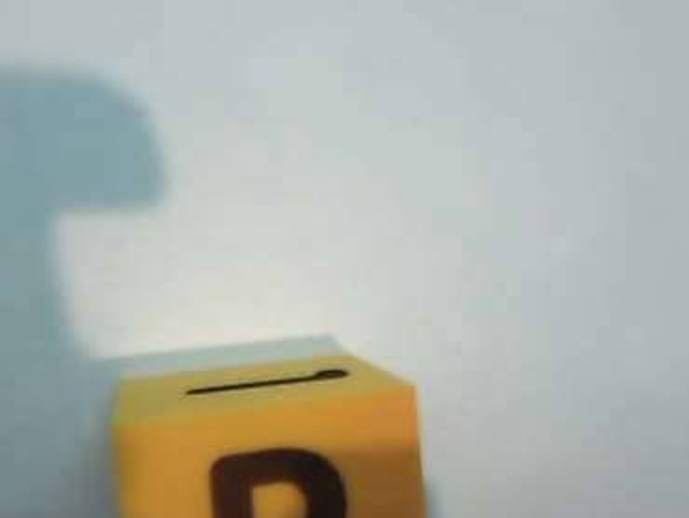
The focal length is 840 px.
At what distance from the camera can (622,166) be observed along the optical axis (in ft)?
0.67

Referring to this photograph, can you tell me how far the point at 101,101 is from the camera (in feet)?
0.58

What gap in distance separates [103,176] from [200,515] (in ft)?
0.25

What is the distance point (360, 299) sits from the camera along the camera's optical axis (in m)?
0.19

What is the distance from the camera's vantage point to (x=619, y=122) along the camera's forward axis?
20.4 cm

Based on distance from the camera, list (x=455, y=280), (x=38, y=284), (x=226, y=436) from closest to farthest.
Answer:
(x=226, y=436)
(x=38, y=284)
(x=455, y=280)

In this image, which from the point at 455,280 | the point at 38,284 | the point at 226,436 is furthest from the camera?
the point at 455,280

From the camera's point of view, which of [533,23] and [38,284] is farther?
[533,23]

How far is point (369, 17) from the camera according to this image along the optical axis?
0.618ft

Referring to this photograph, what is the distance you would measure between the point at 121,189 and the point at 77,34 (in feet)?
0.10

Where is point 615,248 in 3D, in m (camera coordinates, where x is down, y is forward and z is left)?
(-0.003, 0.205, -0.067)

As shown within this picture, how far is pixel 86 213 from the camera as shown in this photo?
0.578ft

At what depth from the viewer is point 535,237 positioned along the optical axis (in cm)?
20.0

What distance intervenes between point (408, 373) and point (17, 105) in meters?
0.10

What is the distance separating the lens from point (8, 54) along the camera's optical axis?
0.563 feet

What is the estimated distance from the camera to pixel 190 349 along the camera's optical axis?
182 millimetres

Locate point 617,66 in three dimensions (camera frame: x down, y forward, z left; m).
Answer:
(-0.047, 0.203, -0.066)

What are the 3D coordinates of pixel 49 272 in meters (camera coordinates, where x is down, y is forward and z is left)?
(0.003, 0.175, 0.060)

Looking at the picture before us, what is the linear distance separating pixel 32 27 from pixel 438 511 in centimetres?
13.6

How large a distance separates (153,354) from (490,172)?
0.09 meters

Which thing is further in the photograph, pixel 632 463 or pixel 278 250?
pixel 632 463

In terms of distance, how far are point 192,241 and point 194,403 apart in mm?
46
